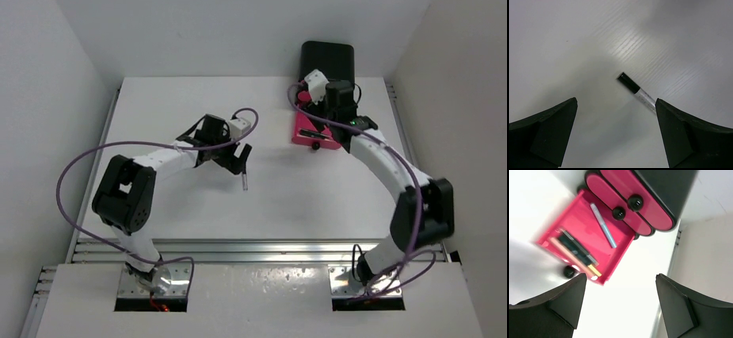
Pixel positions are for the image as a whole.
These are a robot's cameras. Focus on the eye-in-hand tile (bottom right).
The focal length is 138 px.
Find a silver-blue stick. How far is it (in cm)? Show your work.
Pixel: (603, 225)
Endpoints: (591, 203), (614, 248)
Span in the image = √((614 - 591)² + (248 - 203)²) = 51 px
Real span ≈ 12.8 cm
Depth = focal length · real span / span in the image = 138 · 12.8 / 51 = 34.6 cm
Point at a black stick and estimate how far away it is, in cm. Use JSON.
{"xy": [575, 249], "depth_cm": 31.6}
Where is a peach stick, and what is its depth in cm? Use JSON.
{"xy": [572, 257], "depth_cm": 30.8}
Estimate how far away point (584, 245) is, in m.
0.339
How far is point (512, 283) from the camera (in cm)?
26.6
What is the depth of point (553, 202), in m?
0.317
